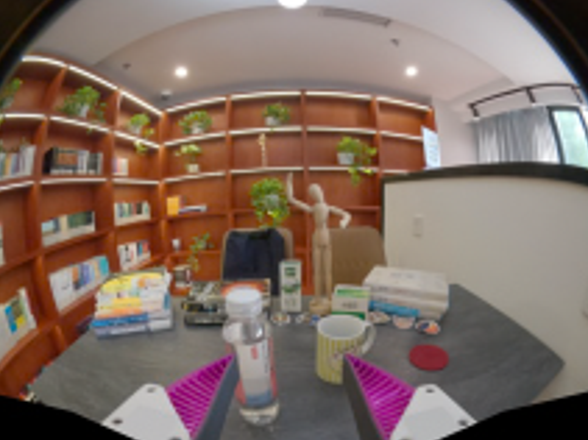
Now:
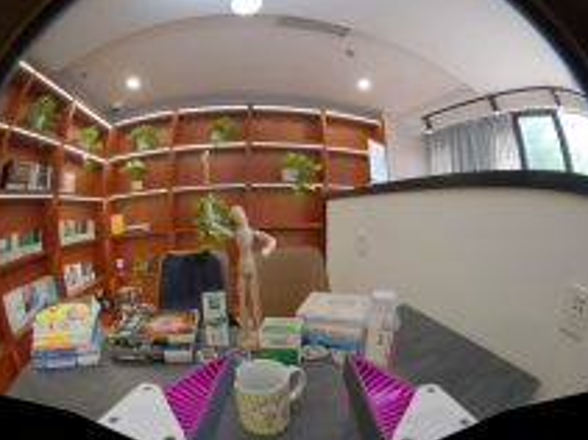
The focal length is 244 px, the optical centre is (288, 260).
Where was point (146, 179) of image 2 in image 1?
[202, 162]
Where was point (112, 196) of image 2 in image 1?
[168, 179]
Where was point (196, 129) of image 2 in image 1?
[251, 114]
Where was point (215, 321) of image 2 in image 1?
[290, 287]
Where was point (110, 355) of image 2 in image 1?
[183, 319]
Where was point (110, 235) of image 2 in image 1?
[166, 215]
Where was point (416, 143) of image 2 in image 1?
[465, 130]
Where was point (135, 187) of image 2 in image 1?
[191, 171]
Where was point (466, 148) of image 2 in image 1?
[511, 138]
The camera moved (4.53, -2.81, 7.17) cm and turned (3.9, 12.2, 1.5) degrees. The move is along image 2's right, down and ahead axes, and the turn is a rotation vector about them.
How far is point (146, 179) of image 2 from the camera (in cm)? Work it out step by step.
Same point in image 1: (202, 162)
Lens distortion: too large to triangulate
Depth by eye ≈ 232.8 cm
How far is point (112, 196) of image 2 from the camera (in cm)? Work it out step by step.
Same point in image 1: (168, 179)
Lens distortion: too large to triangulate
Depth by eye ≈ 220.1 cm
